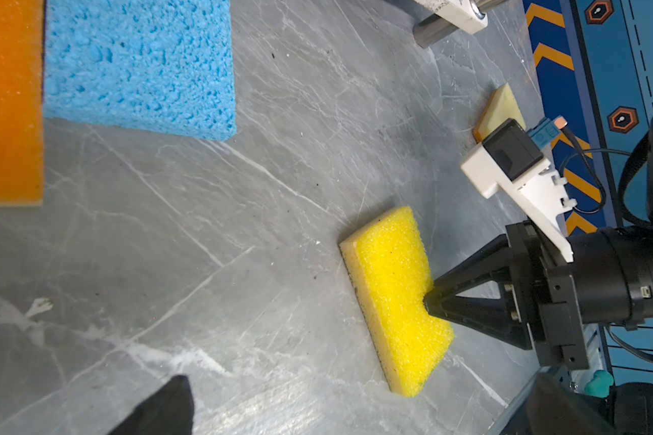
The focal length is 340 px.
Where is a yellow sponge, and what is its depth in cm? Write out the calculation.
Pixel: (394, 290)
Edges: (372, 220), (428, 378)
Size in the image = √((428 − 372)² + (378 − 220)²) = 168 px
True size ≈ 12.2 cm
Depth = focal length × true size / size in the image = 340 × 12.2 / 168 = 24.7 cm
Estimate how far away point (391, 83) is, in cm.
31.5
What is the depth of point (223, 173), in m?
0.191
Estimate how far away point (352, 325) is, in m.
0.239
